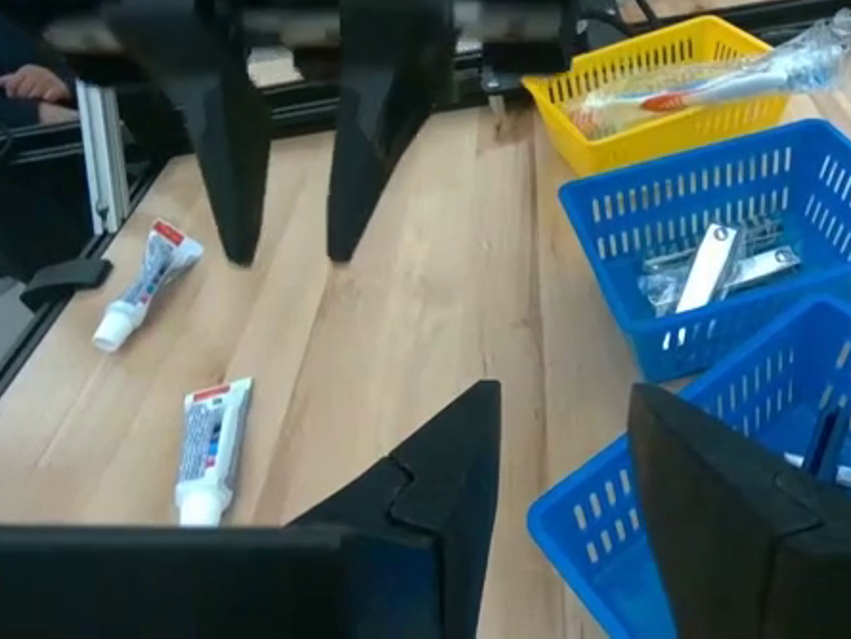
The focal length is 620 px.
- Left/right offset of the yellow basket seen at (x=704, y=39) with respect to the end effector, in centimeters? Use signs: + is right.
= 13
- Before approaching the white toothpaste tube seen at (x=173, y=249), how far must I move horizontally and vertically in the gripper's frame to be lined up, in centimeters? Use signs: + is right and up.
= [-25, -6]
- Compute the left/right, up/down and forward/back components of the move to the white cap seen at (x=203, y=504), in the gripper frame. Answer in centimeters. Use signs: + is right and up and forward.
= [-15, -13, 13]
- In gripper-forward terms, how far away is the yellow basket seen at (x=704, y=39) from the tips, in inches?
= 16
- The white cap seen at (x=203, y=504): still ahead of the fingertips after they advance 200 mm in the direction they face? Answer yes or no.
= No.
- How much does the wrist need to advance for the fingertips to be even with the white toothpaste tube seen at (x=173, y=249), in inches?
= 12
